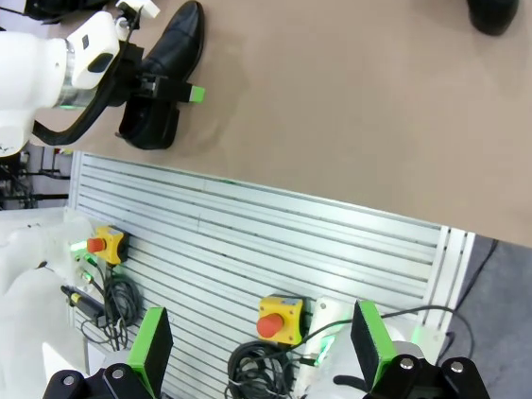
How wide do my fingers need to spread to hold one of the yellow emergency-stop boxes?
7.3 cm
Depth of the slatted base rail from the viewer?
65.9 cm
